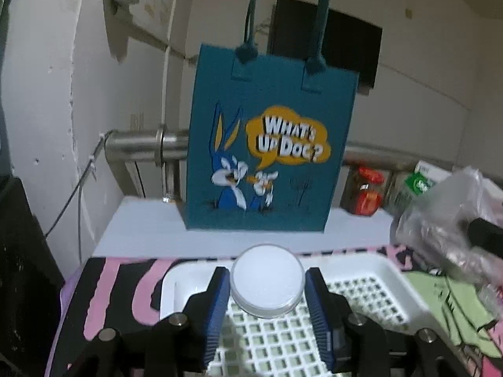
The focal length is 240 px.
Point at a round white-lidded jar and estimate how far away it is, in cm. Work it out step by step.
Position in the image: (268, 280)
Opposite edges: (266, 244), (268, 319)
Size in pixels = √((268 − 266)² + (319 − 244)²) = 75 px
True size ≈ 3.9 cm
Depth = focal length × true size / size in pixels = 240 × 3.9 / 75 = 12.5 cm
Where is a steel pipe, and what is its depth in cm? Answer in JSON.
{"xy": [144, 145], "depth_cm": 39.5}
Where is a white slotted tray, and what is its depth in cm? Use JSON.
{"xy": [385, 267], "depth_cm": 32.8}
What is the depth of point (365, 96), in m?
1.51
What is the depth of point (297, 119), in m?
0.36
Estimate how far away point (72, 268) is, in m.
0.35
